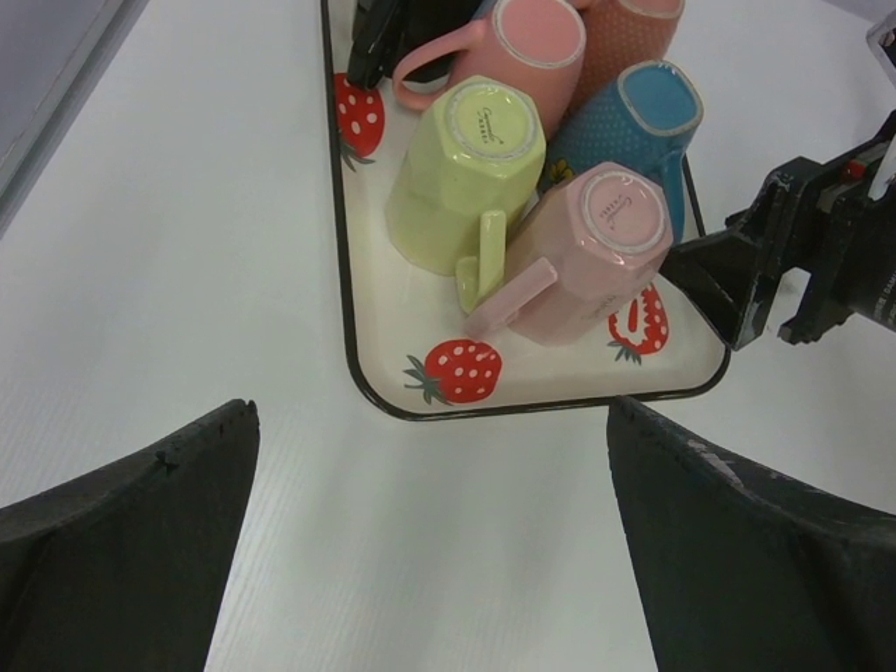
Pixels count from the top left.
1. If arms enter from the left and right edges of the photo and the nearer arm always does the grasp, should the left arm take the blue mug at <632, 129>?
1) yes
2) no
2
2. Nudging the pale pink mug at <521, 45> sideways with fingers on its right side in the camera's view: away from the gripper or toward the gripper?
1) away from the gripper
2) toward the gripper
2
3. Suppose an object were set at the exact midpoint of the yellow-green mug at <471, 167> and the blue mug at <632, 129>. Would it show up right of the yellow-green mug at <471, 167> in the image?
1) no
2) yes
2
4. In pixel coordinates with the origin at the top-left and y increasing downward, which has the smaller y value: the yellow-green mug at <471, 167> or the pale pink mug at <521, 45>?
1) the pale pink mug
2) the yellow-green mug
1
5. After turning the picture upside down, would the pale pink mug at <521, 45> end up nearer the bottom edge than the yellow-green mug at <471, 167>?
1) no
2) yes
2
